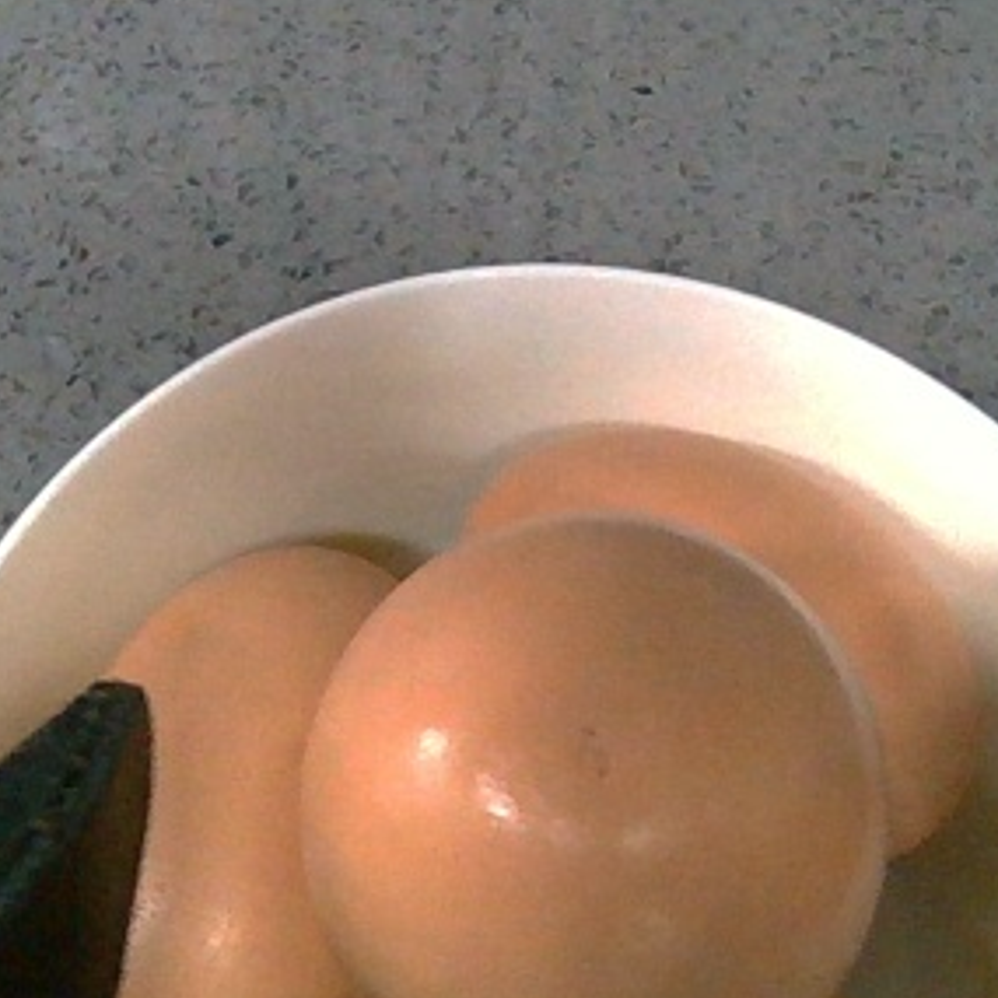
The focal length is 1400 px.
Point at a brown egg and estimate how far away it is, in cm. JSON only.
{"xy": [597, 821], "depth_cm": 8.5}
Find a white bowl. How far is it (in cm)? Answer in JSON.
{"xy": [362, 414], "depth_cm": 14.6}
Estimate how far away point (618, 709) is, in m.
0.086
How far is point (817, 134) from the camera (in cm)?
22.3
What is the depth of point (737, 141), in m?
0.221
